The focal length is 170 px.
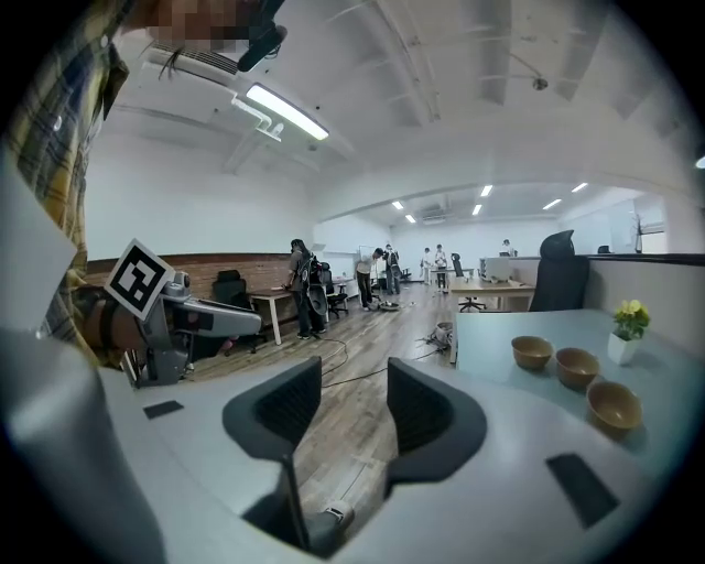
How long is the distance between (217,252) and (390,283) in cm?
440.7

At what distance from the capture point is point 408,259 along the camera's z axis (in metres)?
5.611

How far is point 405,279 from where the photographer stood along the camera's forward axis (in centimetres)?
564.0

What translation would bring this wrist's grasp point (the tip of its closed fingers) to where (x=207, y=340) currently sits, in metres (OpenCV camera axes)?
(-0.188, 0.031, 0.067)

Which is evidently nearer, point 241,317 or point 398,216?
point 241,317

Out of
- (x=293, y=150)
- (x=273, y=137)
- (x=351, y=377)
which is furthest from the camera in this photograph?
(x=293, y=150)

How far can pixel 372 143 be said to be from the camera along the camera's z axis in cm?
262.9

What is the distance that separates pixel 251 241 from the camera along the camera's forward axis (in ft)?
8.026

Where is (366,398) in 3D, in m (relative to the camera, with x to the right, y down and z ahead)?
(0.103, 0.929, 1.125)

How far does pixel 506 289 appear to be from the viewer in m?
1.124

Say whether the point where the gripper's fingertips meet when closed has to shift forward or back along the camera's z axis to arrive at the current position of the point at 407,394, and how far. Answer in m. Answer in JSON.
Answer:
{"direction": "back", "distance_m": 0.031}

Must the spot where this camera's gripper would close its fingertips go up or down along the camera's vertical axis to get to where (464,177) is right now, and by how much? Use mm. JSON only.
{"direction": "up", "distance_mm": 1560}

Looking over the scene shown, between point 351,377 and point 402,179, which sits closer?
point 351,377

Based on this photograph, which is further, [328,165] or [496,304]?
[328,165]

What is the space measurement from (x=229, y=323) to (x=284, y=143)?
324.6cm

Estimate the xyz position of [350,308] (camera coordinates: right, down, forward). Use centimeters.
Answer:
(-5.0, 70.3, 378.2)

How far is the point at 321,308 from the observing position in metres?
2.338

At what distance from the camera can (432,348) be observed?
1.740m

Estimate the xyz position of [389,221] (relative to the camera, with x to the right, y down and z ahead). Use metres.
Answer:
(1.248, -1.941, 5.473)

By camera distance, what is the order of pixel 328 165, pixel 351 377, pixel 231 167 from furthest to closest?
pixel 328 165
pixel 231 167
pixel 351 377

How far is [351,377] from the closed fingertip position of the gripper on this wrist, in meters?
1.561

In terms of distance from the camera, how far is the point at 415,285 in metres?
5.621

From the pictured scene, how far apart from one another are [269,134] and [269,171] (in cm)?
126.5

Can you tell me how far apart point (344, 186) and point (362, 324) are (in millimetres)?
2623

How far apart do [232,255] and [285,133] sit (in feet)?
6.816

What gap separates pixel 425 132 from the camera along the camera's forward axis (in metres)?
2.132

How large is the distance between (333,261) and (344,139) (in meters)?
2.593
